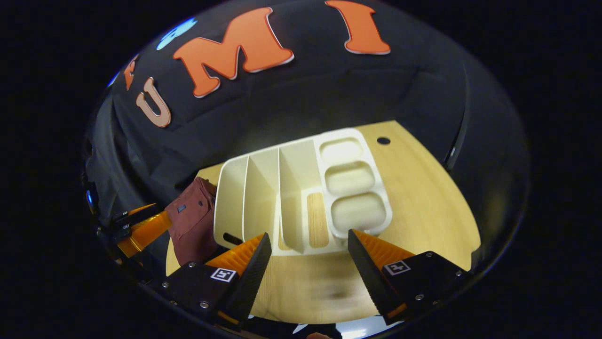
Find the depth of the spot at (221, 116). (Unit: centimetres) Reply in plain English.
The camera sees the spot at (221, 116) at a depth of 47.0cm.
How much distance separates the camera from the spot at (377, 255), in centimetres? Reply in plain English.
Along the camera's viewing axis, the spot at (377, 255) is 8.4cm out.
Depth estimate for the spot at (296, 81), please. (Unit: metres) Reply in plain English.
Along the camera's viewing axis, the spot at (296, 81) is 0.385m out.
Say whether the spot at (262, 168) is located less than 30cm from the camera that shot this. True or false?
false
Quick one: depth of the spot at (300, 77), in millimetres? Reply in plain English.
The spot at (300, 77) lies at roughly 372mm from the camera.
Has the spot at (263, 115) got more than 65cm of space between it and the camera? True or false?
false
